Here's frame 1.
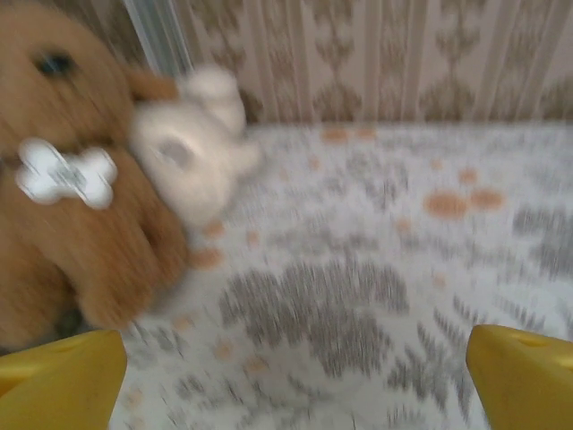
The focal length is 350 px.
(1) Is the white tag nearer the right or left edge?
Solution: left
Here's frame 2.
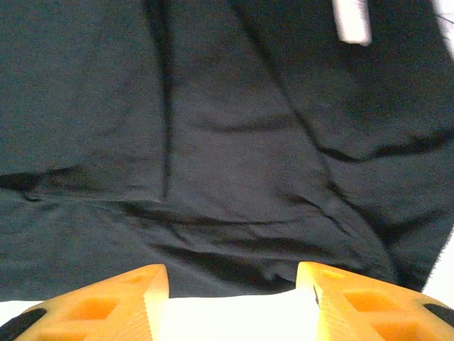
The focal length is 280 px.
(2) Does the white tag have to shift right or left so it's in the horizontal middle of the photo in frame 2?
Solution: left
